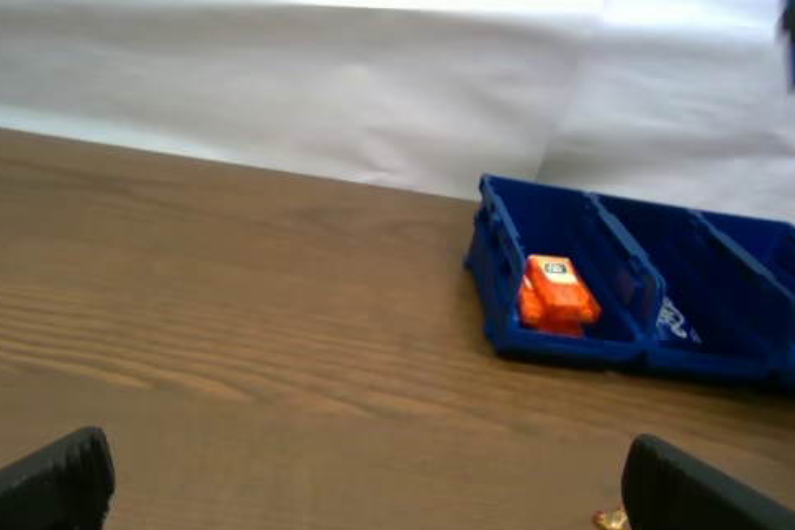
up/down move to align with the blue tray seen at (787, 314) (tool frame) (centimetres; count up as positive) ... -11.7
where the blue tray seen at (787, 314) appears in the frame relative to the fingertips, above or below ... above
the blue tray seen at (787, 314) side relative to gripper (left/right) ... right
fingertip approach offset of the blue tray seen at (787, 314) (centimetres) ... 26.2
